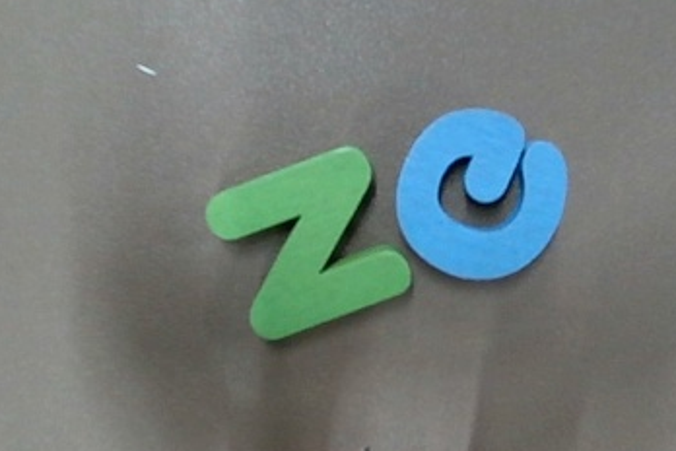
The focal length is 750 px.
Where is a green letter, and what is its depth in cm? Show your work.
Location: (317, 195)
Endpoints: (280, 170), (336, 318)
Size in the image = √((336 − 280)² + (318 − 170)²) = 158 px
Physical size ≈ 2.9 cm
Depth = focal length × physical size / size in the image = 750 × 2.9 / 158 = 13.8 cm
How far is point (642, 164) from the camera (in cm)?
14.9
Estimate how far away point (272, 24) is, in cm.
14.0
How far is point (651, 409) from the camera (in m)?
0.159
